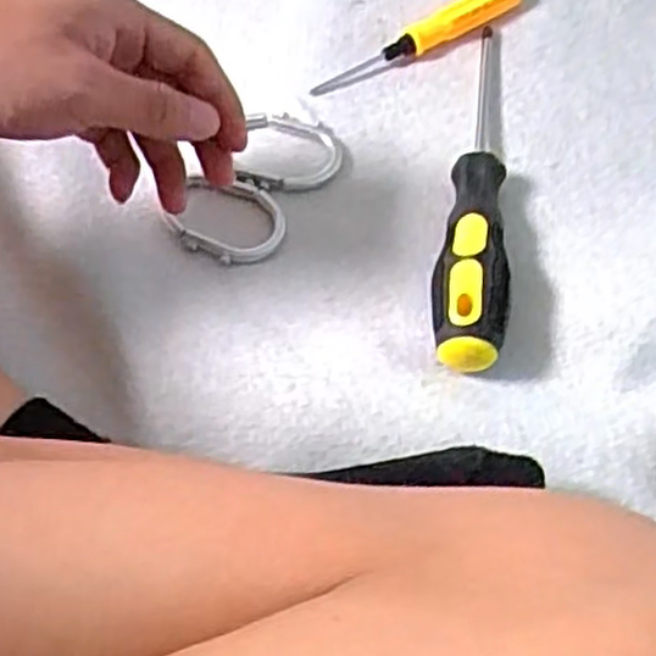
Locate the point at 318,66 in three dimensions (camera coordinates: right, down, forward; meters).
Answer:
(-0.005, -0.139, 0.488)

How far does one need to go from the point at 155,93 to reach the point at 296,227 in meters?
0.110

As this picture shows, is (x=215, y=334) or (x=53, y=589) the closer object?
(x=53, y=589)

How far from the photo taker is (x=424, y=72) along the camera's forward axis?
19.07 inches

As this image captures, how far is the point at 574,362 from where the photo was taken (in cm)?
39.0

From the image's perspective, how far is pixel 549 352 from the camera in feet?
1.284

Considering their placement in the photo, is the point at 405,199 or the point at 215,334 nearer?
the point at 215,334

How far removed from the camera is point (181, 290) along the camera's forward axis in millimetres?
406

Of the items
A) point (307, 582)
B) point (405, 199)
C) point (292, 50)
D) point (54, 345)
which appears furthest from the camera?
point (292, 50)

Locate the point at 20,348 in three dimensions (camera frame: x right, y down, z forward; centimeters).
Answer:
(-13.4, 0.9, 39.3)

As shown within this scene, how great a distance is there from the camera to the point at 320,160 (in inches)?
17.47

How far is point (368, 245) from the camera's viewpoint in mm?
432

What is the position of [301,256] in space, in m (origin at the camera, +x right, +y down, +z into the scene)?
(-0.012, -0.033, 0.428)

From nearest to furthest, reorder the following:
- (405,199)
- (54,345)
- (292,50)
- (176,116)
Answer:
(176,116), (54,345), (405,199), (292,50)

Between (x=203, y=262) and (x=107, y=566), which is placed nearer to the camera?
(x=107, y=566)

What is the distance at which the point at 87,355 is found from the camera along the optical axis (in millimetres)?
383

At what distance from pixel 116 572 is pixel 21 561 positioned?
0.083 feet

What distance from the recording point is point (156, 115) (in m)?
0.349

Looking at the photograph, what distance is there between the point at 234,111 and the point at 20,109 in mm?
96

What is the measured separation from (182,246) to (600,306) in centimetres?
18.9

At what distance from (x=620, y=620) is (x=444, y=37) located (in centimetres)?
39.1

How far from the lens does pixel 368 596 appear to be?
0.172 meters

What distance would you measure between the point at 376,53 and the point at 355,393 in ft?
0.680
